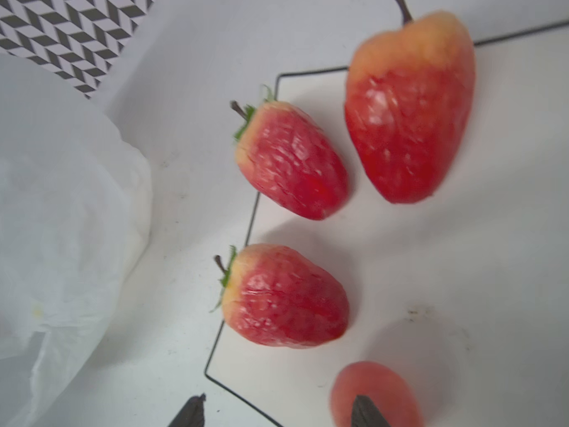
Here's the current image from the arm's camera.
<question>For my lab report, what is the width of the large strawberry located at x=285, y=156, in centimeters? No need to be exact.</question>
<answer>Roughly 5 cm.</answer>
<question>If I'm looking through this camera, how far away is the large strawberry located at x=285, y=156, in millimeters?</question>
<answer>I'd say 155 mm.</answer>
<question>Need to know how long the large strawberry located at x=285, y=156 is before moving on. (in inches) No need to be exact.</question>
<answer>Approximately 3 in.</answer>
